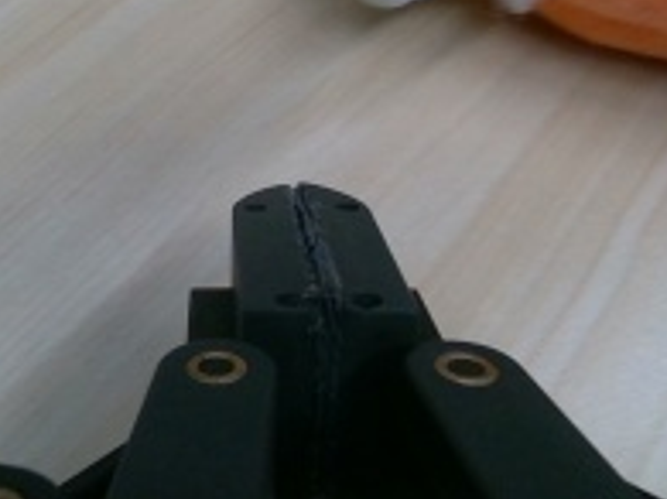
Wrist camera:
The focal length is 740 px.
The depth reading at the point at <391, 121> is 0.152m.
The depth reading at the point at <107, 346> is 0.121m.
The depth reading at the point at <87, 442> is 0.115m.
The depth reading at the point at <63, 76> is 0.139m.
